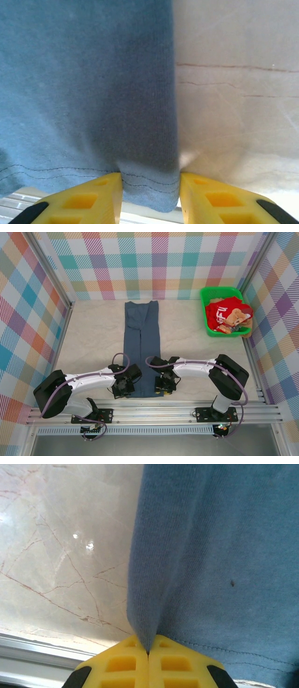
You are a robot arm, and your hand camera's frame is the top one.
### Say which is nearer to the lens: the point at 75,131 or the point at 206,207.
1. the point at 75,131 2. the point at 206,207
2

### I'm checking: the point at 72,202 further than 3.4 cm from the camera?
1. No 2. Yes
2

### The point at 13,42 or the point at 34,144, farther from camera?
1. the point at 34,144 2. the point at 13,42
1

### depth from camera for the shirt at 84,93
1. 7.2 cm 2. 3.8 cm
1

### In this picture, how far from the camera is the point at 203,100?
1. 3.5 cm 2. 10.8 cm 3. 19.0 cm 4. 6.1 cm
4

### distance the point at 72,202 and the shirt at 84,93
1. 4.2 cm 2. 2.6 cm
1

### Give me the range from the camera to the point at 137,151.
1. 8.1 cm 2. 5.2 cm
1

